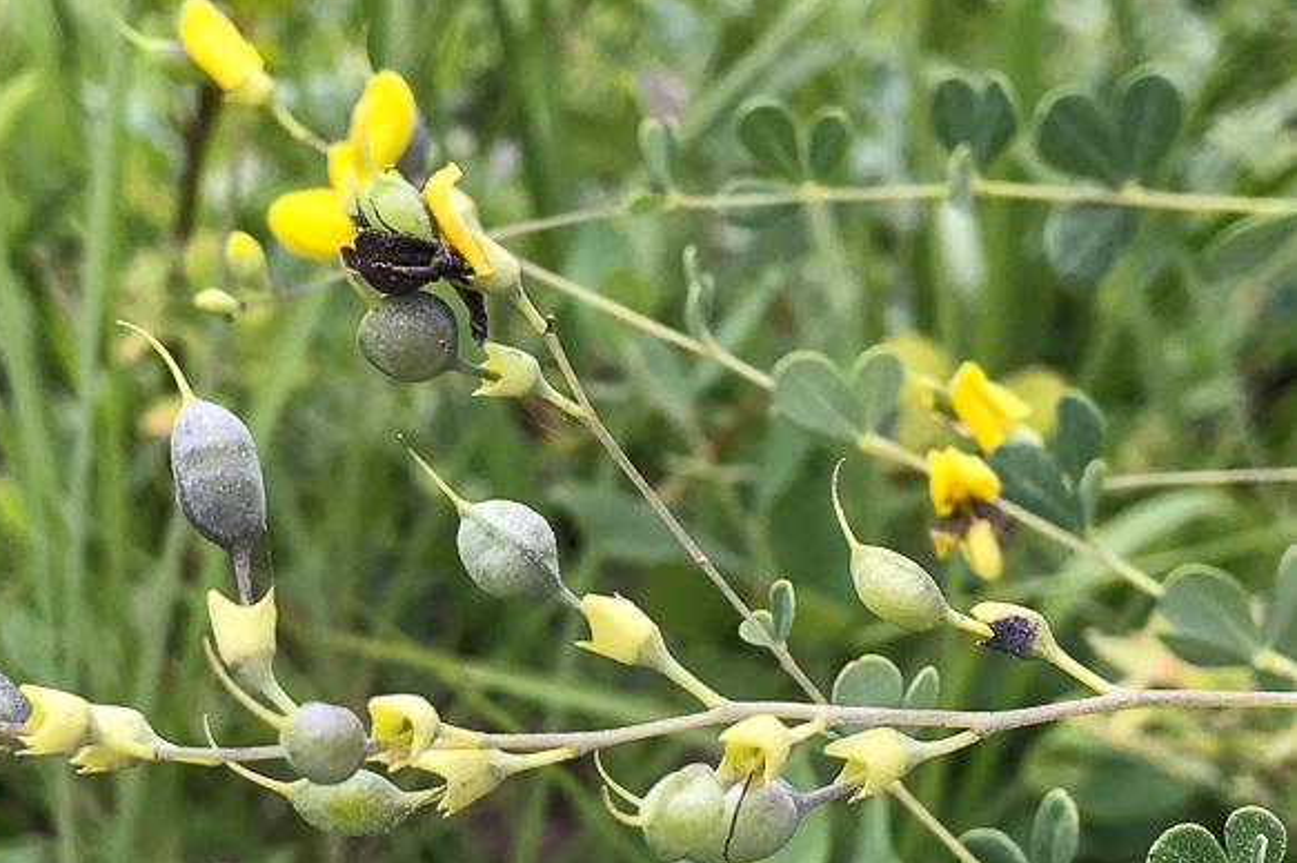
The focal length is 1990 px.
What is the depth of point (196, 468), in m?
0.12
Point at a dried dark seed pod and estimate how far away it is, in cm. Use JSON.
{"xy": [219, 474], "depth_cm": 12.3}
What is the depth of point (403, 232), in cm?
12.4
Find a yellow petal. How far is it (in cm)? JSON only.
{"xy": [454, 219], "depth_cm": 12.4}
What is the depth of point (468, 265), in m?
0.13
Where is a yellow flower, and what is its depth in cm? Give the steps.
Location: (348, 170)
Edge pixels: (294, 250), (406, 83)
Size in the image = √((406 − 294)² + (250 − 83)²) = 201 px
True size ≈ 1.4 cm
Distance = focal length × true size ÷ size in the image = 1990 × 1.4 ÷ 201 = 13.9 cm
